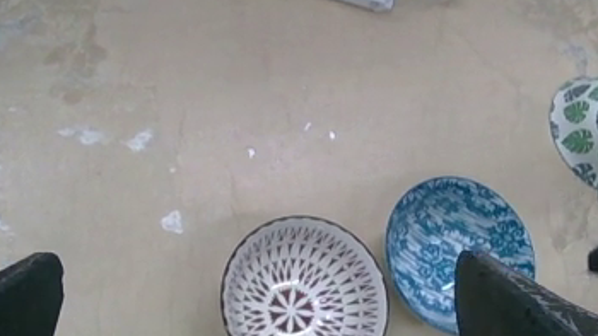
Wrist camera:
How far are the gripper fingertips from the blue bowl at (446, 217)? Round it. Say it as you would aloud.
forty centimetres
